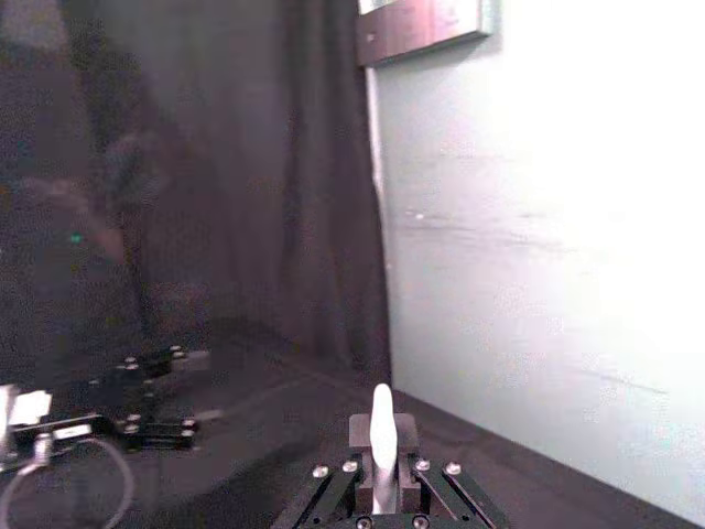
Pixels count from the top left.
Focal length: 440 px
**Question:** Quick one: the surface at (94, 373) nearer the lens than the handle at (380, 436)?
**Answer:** No.

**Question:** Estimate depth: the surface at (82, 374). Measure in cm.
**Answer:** Estimated at 68 cm.

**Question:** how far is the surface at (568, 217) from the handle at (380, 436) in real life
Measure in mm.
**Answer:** About 611 mm.

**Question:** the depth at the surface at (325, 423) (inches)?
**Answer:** 20 in, roughly.

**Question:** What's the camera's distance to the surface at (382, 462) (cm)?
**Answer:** Somewhere near 14 cm.

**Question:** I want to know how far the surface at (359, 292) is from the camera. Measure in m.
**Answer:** Maybe 0.92 m.

